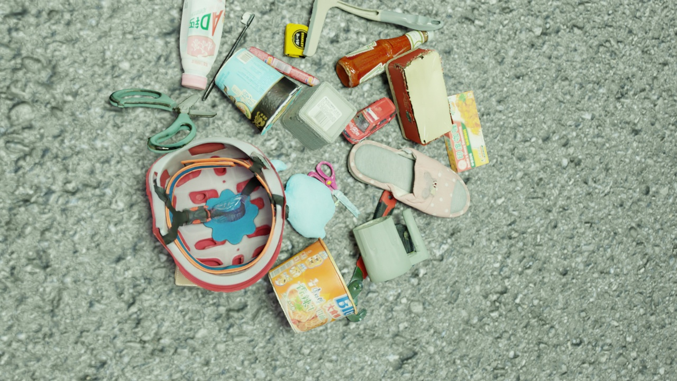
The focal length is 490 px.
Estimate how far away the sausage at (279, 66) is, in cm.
88.4
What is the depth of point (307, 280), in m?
0.797
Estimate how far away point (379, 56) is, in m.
0.897
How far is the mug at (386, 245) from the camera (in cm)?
90.9
